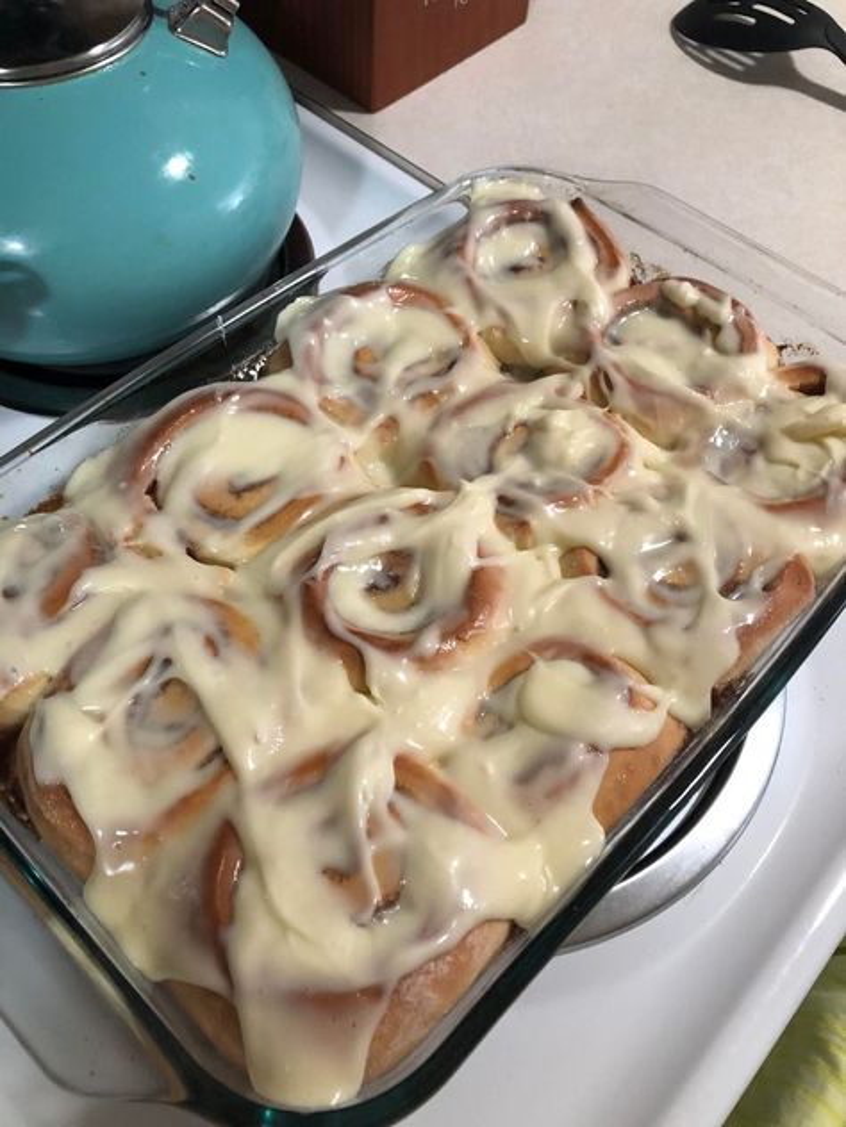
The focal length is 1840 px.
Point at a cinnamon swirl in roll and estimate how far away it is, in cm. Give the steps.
Position in the image: (220, 473)
Endpoints: (70, 501), (348, 448)
Size in pixels = sqrt((348 - 70)**2 + (501 - 448)**2) = 283 px
Real size ~ 8.9 cm
Distance = focal length * real size / size in pixels = 1840 * 8.9 / 283 = 57.9 cm
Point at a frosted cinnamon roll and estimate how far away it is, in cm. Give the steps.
Position in the image: (347, 917)
Endpoints: (293, 1099), (386, 746)
Size in pixels = sqrt((386 - 293)**2 + (1099 - 746)**2) = 365 px
Real size ~ 9.7 cm
Distance = focal length * real size / size in pixels = 1840 * 9.7 / 365 = 48.9 cm
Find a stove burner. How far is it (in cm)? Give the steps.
Position in the image: (691, 837)
Endpoints: (566, 949), (784, 703)
Size in pixels = sqrt((784 - 566)**2 + (949 - 703)**2) = 329 px
Real size ~ 10.4 cm
Distance = focal length * real size / size in pixels = 1840 * 10.4 / 329 = 58.2 cm
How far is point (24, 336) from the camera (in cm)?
63.4
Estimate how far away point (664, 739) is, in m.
0.537
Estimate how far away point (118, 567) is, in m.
0.553
